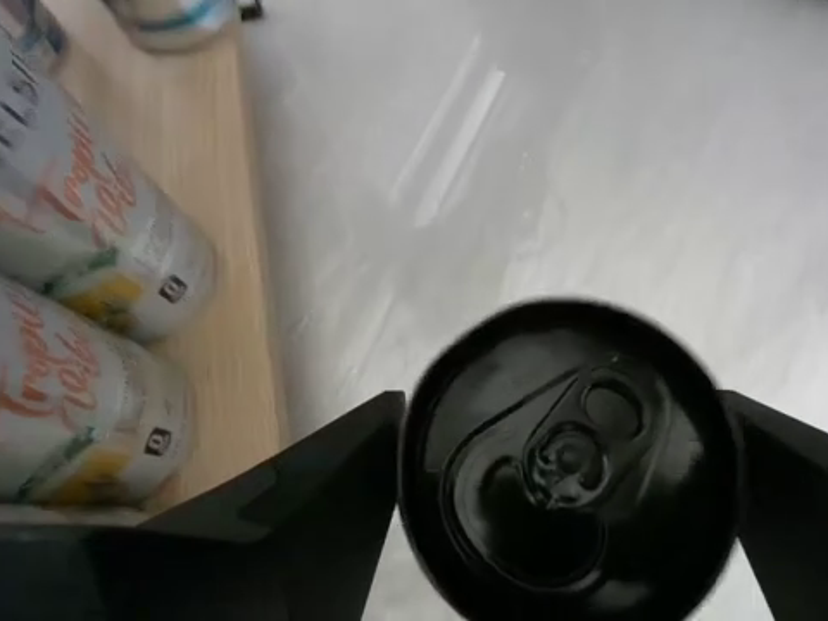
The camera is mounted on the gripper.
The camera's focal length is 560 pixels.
Want to know: the can near column 59, row 216 or the blue canned beverage near column 168, row 25, nearer the gripper tips?
Answer: can
